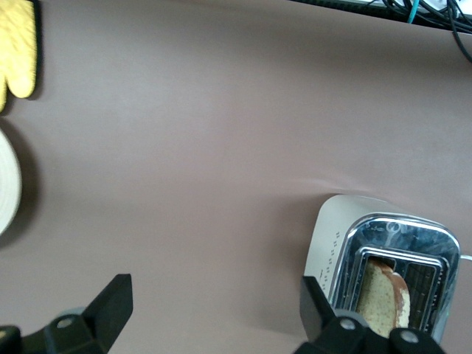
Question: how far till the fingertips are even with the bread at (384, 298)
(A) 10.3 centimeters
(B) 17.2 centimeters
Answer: B

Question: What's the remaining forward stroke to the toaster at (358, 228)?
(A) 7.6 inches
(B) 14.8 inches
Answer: A

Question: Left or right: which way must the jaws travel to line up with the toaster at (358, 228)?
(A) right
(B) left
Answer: A

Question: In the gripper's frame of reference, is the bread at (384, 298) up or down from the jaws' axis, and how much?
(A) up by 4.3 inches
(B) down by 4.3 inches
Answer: B

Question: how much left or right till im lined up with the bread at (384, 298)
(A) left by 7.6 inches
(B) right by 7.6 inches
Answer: B

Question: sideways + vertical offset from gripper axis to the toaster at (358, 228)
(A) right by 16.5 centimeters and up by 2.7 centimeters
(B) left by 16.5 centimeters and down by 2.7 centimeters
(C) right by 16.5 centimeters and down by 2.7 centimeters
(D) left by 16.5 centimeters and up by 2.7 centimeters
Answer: C

